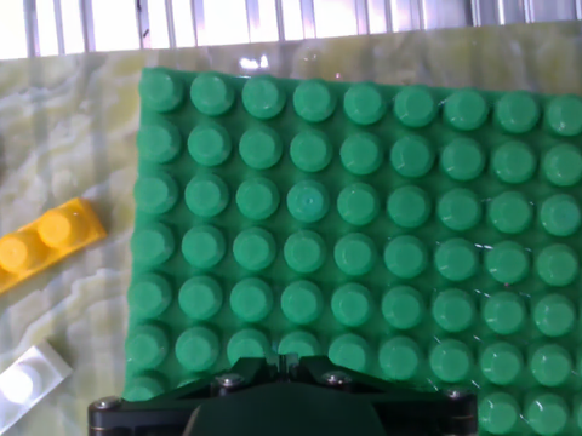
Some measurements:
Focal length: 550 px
1. Please report how much more distance separates the camera from the spot at pixel (110, 172) than from the spot at pixel (297, 84). Reply in plain English.
Around 5.2 centimetres deeper.
2. Under 70 centimetres from the camera, the spot at pixel (357, 145)? (Y/N)
Y
3. Distance of the spot at pixel (517, 343) from the lens? Reply in plain English.
I'd estimate 35.0 centimetres.
